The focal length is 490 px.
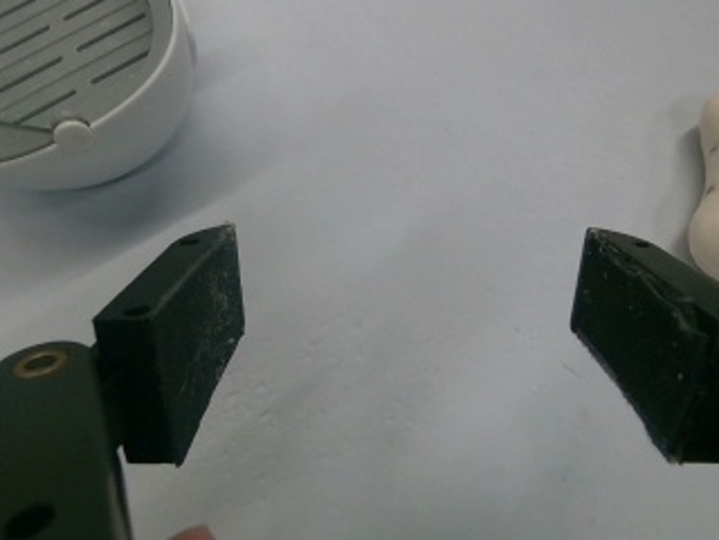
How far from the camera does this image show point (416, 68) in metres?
0.220

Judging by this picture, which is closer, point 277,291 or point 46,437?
point 46,437

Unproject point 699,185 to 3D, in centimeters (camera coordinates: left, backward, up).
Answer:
(-14.7, -20.4, 3.6)

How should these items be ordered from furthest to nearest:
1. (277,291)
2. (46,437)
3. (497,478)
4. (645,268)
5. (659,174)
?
(659,174) > (277,291) > (497,478) > (645,268) > (46,437)

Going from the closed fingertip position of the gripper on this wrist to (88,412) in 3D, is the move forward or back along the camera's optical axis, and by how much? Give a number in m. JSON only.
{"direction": "back", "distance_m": 0.045}

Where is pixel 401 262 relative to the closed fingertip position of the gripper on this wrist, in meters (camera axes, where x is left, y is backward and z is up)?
(-0.007, -0.072, -0.002)

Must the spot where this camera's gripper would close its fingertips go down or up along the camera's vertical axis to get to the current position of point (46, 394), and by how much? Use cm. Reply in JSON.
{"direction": "down", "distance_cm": 2.1}

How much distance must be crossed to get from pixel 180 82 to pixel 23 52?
0.062m

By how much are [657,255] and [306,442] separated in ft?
0.364

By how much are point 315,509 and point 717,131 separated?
20.9cm

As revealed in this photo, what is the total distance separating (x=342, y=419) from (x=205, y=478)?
0.144ft

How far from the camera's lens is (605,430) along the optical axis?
15.8cm

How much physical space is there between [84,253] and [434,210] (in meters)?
0.128

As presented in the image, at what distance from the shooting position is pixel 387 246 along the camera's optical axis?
0.182 m

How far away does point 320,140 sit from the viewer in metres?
0.200

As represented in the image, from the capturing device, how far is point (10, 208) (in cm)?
17.9

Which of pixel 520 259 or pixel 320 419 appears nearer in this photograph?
pixel 320 419

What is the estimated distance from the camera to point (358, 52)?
22.2cm

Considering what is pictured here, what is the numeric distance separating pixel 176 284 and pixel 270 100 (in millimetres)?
147

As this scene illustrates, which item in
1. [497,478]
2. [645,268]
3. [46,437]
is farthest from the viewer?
[497,478]

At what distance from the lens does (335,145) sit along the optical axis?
0.655 ft

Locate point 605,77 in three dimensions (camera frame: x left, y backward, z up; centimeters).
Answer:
(-11.7, -22.6, 9.1)

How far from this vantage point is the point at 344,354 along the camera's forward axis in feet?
0.539

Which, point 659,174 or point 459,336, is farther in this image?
point 659,174

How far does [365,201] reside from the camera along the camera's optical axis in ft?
0.621

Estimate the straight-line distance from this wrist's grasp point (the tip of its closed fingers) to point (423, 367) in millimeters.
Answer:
69

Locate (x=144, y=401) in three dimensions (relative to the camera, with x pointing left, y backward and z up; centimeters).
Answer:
(3.3, -7.5, -2.0)
